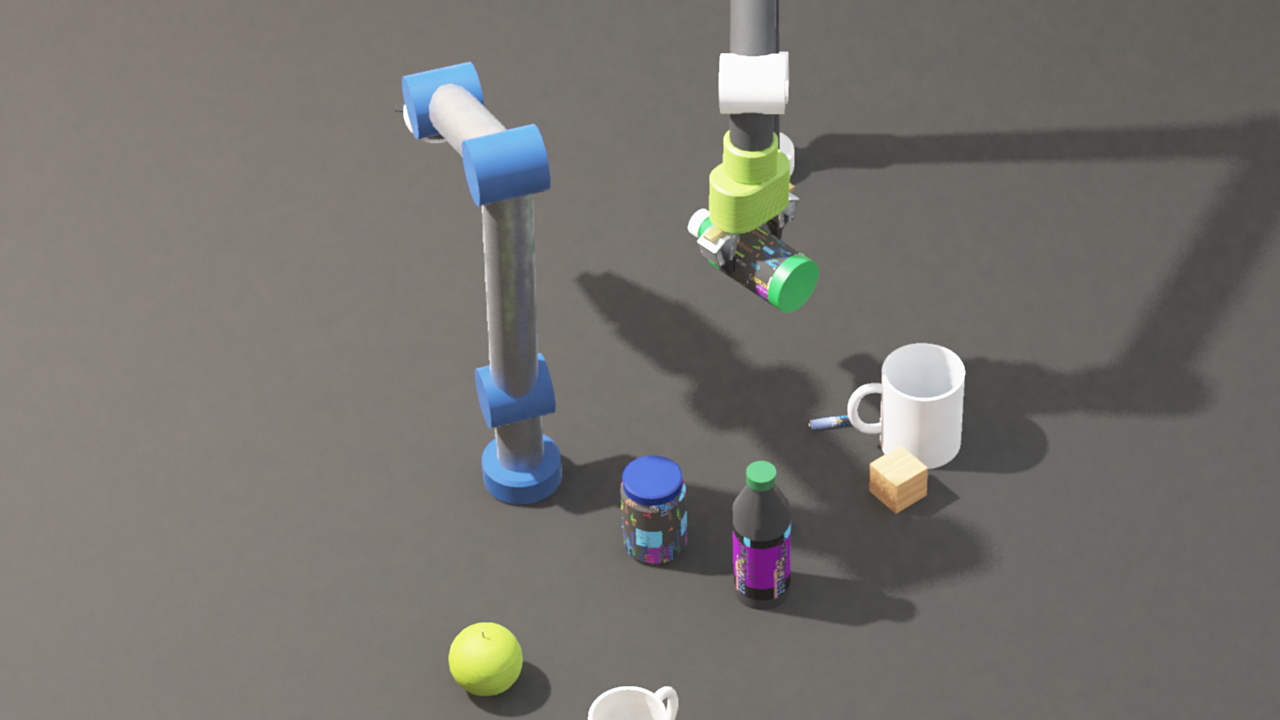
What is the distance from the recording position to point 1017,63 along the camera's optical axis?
3.723 meters

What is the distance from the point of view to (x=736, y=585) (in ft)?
10.104

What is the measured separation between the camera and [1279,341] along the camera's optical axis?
3.342 meters

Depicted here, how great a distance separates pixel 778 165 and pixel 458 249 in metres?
0.559

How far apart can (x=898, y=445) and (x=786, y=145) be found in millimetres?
516

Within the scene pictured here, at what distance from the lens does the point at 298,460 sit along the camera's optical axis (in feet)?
10.701

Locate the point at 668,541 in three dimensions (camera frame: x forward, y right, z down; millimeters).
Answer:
(3105, 30, 191)

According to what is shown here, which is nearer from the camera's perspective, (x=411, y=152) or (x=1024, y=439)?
(x=1024, y=439)

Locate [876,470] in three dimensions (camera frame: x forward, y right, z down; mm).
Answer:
(3162, 253, 118)

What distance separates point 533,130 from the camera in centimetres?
284.1

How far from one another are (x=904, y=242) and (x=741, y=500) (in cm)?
60.0

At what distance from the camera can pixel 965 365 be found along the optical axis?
10.933 ft

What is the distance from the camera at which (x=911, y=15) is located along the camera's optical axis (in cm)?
380.2

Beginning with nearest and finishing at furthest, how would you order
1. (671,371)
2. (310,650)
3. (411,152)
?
1. (310,650)
2. (671,371)
3. (411,152)

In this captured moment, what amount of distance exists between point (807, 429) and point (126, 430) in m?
0.761

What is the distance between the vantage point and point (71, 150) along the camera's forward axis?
12.025 feet

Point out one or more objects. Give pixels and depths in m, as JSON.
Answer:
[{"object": "mug", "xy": [918, 403], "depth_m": 3.149}, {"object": "jar", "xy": [653, 509], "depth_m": 3.070}]

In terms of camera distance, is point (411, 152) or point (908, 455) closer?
point (908, 455)
